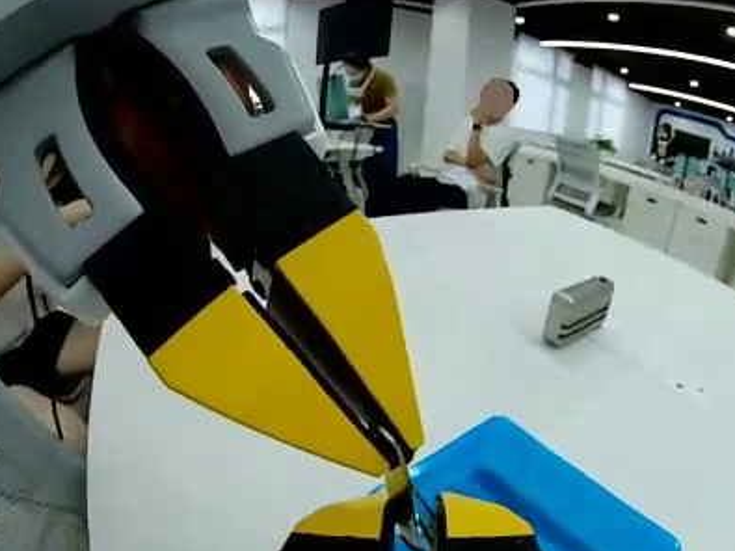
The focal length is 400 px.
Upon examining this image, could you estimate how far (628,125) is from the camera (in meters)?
4.746

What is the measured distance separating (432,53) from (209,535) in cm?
417.8

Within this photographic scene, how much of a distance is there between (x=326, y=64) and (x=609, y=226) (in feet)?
6.800

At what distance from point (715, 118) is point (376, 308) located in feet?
22.006

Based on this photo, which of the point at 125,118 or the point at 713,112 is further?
the point at 713,112

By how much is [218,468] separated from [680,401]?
0.467 metres

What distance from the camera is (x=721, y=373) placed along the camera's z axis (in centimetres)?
35.5

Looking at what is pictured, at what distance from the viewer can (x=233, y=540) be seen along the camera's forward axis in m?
0.209

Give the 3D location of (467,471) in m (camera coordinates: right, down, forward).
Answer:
(0.071, 0.142, 0.254)

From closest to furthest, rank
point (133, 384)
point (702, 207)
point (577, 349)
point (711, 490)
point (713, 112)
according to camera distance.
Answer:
point (711, 490)
point (133, 384)
point (577, 349)
point (702, 207)
point (713, 112)

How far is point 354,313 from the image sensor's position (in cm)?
7.2

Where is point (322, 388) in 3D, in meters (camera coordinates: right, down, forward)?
(-0.008, 0.020, 0.068)

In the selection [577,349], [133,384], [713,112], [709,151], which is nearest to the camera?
[133,384]

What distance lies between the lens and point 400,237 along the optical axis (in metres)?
0.749

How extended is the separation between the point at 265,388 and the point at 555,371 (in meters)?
0.397

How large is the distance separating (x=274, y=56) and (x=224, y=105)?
0.020 m

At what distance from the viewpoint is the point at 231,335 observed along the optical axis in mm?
63

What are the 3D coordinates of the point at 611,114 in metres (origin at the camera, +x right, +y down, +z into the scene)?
(3.537, -2.497, 4.706)

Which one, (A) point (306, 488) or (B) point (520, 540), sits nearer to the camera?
(B) point (520, 540)

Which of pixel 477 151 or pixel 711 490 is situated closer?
pixel 711 490

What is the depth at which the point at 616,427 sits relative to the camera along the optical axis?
0.977 feet

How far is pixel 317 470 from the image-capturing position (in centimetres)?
27.1

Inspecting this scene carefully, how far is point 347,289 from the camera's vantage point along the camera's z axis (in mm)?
72
